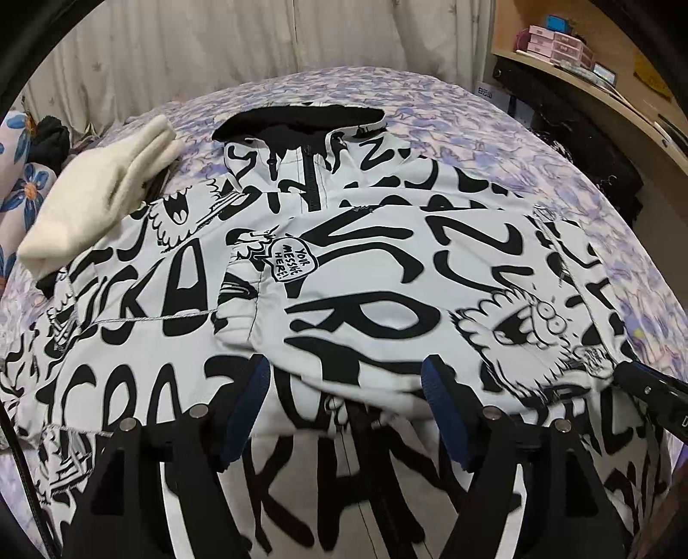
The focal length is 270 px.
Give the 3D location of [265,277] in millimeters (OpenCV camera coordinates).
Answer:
(-61, -11, 204)

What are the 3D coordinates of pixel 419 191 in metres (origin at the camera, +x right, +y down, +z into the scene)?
(0.086, -0.112, 0.272)

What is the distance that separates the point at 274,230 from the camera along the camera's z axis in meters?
0.228

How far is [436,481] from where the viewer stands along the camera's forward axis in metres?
0.120

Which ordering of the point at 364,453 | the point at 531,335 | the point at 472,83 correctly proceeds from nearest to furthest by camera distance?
1. the point at 364,453
2. the point at 531,335
3. the point at 472,83

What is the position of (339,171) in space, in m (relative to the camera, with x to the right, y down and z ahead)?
(-0.003, -0.145, 0.298)

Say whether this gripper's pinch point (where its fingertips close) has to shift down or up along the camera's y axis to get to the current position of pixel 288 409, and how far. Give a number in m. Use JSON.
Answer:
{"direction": "down", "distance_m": 0.040}

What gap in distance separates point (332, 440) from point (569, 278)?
0.272 metres

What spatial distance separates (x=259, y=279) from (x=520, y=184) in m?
0.398

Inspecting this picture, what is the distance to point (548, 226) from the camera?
0.255 meters

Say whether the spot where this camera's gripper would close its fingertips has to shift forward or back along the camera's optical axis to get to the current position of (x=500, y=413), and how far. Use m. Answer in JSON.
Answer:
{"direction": "back", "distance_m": 0.061}

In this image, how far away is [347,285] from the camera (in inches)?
7.65

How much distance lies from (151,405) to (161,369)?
31 millimetres

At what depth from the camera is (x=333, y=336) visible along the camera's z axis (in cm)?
16.9

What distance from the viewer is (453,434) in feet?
0.237

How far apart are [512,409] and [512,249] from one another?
169mm

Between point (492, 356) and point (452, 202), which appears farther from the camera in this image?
point (452, 202)

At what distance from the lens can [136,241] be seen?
9.09 inches

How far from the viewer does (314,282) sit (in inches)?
7.84

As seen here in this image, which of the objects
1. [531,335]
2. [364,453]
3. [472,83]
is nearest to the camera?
[364,453]

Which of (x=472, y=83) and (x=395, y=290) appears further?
(x=472, y=83)

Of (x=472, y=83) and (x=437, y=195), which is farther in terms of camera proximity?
(x=472, y=83)

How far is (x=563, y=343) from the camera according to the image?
16.6 cm

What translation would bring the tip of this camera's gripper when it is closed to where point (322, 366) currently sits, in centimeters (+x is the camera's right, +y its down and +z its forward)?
(-1.2, 0.9, 2.2)

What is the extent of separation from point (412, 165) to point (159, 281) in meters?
0.297

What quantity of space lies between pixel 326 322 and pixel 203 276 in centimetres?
12.4

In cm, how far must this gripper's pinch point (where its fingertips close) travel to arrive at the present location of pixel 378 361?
3.4
